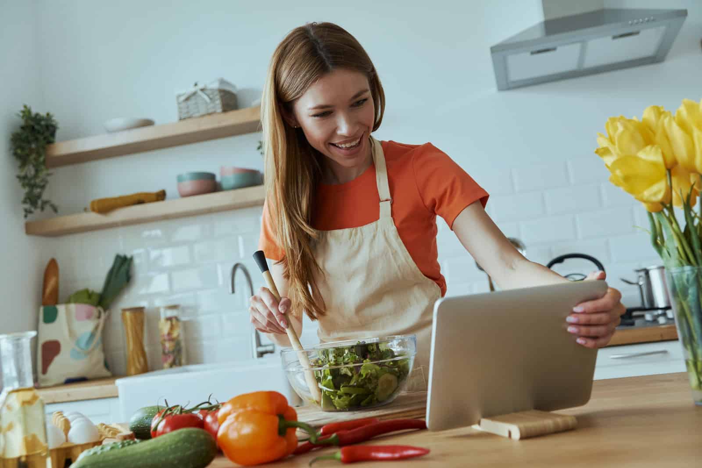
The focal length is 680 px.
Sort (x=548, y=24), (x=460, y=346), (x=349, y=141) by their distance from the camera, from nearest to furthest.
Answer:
(x=460, y=346) < (x=349, y=141) < (x=548, y=24)

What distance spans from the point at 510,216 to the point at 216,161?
150 cm

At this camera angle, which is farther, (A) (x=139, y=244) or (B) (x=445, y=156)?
(A) (x=139, y=244)

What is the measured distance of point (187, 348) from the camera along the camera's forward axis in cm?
340

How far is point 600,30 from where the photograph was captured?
8.66 ft

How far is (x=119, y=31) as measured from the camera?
11.9ft

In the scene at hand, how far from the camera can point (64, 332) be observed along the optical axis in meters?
3.34

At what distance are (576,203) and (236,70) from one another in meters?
1.82

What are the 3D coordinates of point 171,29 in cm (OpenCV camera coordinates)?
(-95, -108, 359)

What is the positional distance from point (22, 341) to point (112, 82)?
3.01m

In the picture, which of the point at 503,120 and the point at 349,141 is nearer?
the point at 349,141

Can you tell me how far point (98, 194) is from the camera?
3576 mm

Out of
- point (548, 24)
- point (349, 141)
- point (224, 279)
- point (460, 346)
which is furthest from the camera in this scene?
point (224, 279)

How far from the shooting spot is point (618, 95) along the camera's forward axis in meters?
3.11

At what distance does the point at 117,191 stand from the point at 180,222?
1.31ft

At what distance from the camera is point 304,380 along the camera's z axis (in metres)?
1.20

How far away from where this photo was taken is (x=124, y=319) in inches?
130

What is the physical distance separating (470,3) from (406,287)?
2.04 meters

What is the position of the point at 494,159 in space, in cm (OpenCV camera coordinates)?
(68, -35, 321)

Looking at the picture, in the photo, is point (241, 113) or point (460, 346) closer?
point (460, 346)

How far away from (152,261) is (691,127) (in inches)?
119

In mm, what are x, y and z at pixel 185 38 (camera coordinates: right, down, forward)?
(-873, -1029, 3570)

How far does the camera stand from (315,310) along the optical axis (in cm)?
176
